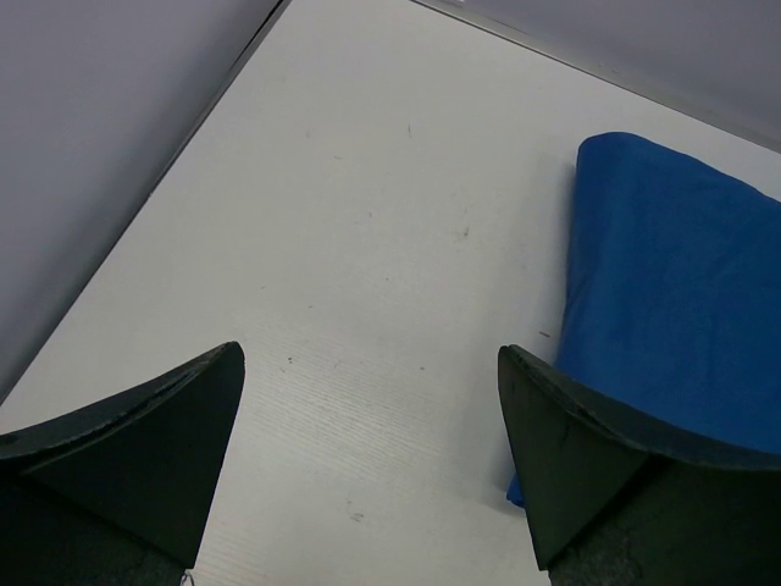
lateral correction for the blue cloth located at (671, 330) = right
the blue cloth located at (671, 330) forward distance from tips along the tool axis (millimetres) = 147
